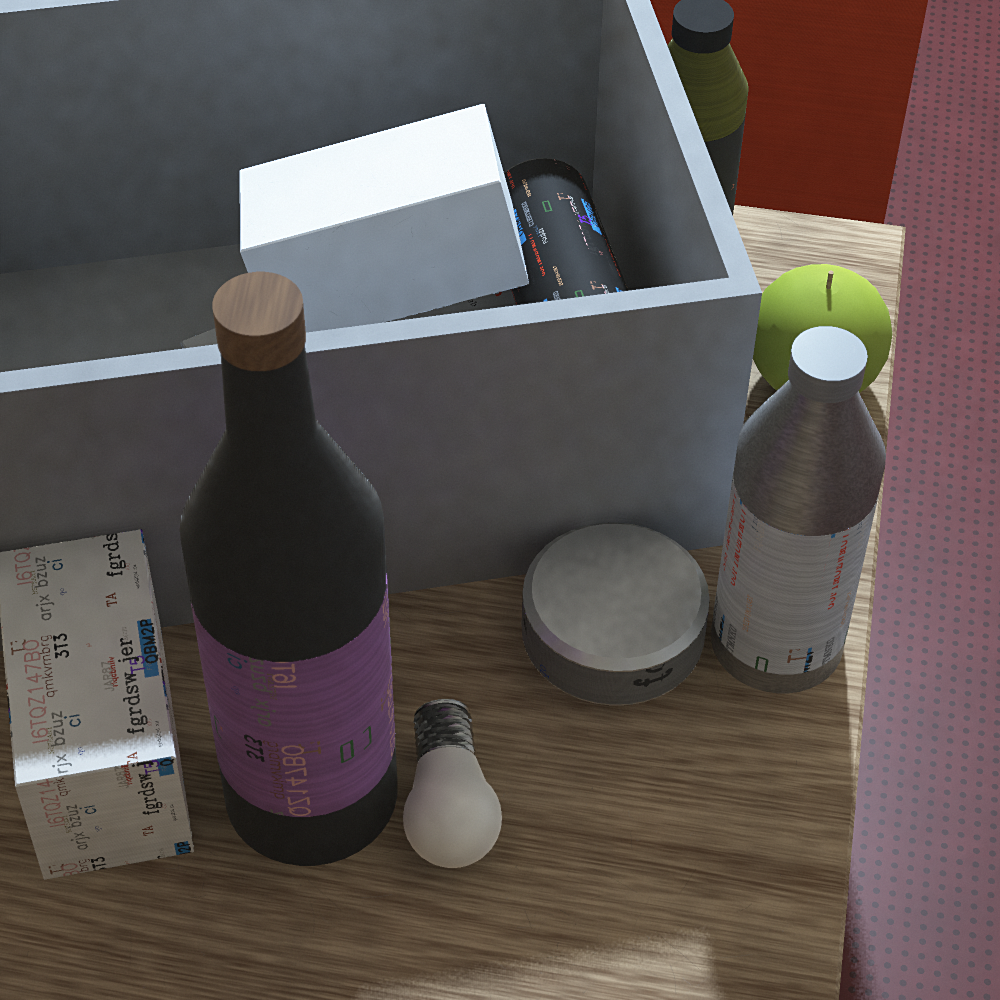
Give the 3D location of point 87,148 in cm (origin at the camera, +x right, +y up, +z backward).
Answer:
(-21.1, 17.9, -108.5)

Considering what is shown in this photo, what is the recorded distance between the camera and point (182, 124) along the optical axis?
1.08 m

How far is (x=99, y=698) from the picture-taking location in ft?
2.87

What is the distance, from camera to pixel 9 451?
0.88 m

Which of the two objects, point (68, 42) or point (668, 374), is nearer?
point (668, 374)

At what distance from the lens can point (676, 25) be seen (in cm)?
105.1

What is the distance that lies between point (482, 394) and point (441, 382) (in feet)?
0.07

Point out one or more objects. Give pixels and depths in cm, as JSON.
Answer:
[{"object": "bottle", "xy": [289, 598], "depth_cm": 76.8}]

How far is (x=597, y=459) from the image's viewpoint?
3.148 ft

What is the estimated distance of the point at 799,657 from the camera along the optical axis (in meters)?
0.95

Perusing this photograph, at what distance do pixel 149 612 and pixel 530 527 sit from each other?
0.19 metres

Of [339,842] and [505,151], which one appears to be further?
[505,151]

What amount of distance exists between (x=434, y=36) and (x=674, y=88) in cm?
15.2

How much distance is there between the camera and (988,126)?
250.8cm

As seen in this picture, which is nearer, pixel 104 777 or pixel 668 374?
pixel 104 777

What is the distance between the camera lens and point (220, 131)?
3.587ft

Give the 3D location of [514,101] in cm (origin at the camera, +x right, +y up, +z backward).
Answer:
(0.8, 20.9, -111.5)

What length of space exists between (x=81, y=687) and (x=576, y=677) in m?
0.22
